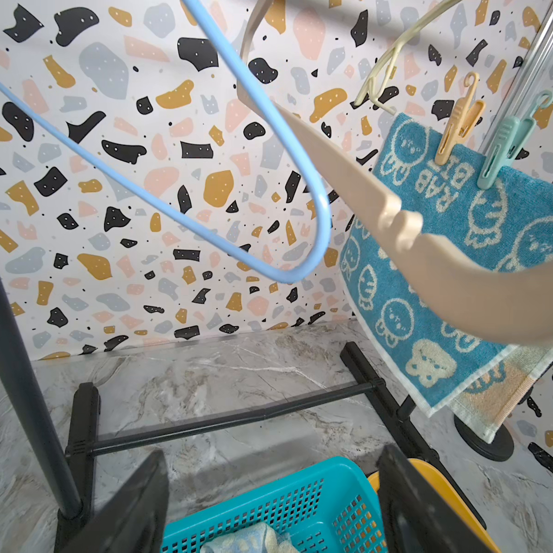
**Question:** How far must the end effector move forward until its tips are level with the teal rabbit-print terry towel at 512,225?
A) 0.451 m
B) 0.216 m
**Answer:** B)

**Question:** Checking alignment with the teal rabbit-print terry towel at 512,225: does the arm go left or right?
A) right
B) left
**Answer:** A)

